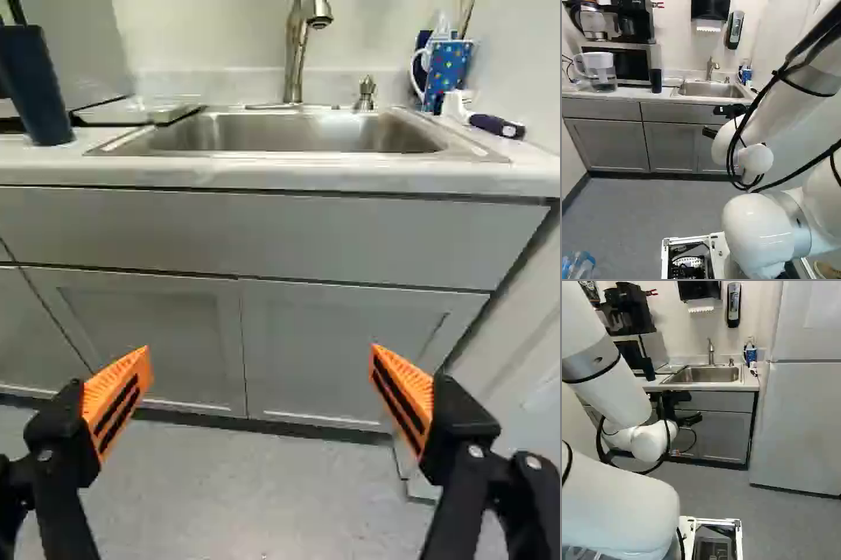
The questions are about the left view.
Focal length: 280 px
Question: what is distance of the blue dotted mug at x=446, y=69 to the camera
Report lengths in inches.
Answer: It's roughly 22.9 in from the lens.

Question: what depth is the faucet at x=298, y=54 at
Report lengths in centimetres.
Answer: 61.2 cm.

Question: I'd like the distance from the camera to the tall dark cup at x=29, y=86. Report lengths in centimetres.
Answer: Maybe 40.2 cm.

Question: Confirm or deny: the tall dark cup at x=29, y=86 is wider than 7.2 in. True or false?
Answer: false

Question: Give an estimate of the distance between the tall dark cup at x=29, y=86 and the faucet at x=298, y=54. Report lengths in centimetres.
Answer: That's roughly 53.2 cm.

